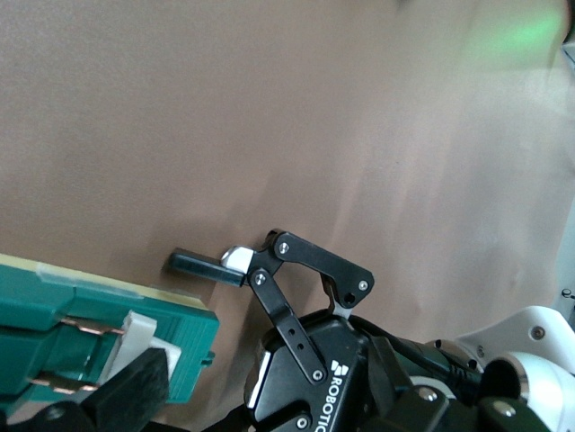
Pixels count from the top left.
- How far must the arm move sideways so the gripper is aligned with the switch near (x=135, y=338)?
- 4.9 cm left
